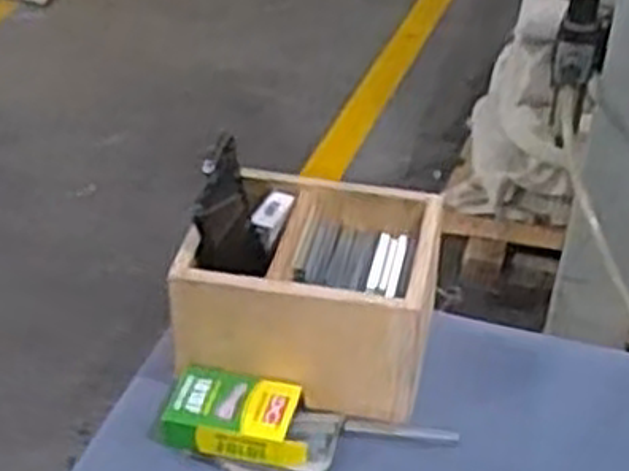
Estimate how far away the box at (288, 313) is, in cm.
101.6
